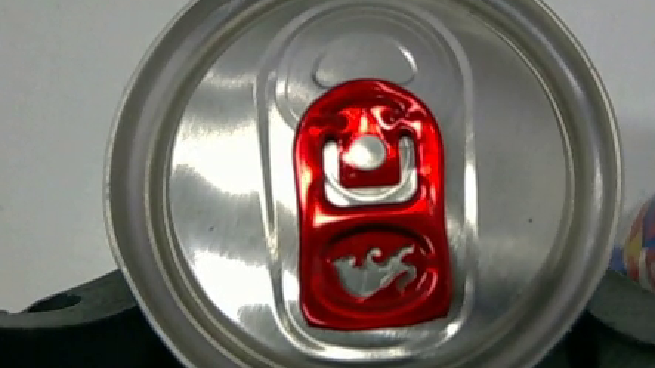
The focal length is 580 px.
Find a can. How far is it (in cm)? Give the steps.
Pixel: (362, 172)
Endpoints: (136, 298), (594, 70)
Size in pixels = √((594 − 136)² + (298 − 70)²) = 512 px
Real size ≈ 6.7 cm
Distance from the camera = focal length × real size ÷ size in pixels = 580 × 6.7 ÷ 512 = 7.6 cm
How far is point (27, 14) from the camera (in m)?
0.25
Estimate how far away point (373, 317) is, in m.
0.07
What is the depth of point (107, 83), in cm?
23.6
